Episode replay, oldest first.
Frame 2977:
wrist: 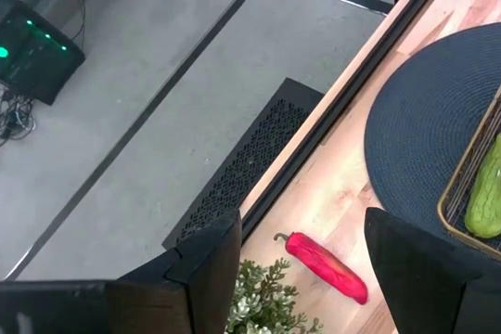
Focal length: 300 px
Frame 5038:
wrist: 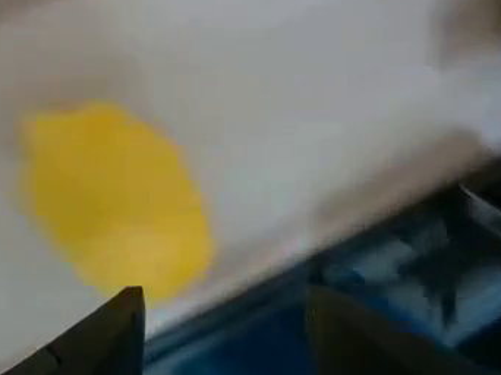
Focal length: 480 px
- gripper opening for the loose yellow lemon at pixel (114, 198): 4.0 centimeters.
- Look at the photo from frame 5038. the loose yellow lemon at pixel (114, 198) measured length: 5.9 centimeters.
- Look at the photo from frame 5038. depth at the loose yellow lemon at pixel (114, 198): 11.9 centimeters.
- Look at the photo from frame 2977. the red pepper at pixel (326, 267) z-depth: 38.3 centimeters.
